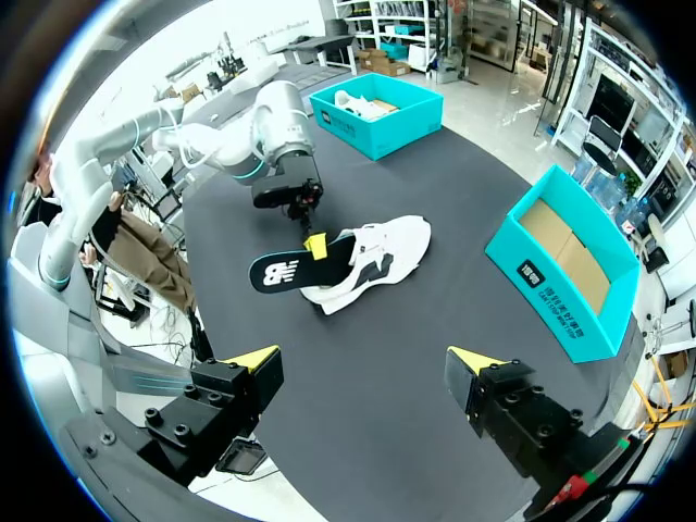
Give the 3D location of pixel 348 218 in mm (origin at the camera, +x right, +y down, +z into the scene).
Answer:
(-41, -120, 548)

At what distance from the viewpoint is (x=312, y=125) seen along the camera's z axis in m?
0.769

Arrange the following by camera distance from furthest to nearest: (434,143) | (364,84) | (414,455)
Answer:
(364,84), (434,143), (414,455)

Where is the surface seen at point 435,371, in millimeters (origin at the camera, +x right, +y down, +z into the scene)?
(132, 196, 385)

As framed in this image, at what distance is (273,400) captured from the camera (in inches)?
15.50

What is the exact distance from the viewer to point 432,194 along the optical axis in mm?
547

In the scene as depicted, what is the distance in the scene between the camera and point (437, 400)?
1.184 ft

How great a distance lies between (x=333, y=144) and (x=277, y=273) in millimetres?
550

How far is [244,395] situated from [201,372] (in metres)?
0.018

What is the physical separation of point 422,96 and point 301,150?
0.544 meters

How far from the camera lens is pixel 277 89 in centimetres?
35.3

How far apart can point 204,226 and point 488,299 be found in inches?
33.50

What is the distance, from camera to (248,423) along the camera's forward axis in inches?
2.59

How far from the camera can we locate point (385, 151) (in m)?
0.612

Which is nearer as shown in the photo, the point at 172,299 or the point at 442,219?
the point at 442,219

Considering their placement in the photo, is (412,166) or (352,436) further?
(412,166)

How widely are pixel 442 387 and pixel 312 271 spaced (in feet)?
1.052

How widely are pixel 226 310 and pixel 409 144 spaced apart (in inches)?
28.09

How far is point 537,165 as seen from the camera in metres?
1.545

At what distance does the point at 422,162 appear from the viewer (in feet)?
1.968

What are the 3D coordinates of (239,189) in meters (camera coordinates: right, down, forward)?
(-0.431, -0.267, 0.667)

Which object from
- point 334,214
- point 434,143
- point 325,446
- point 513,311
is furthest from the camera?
point 434,143
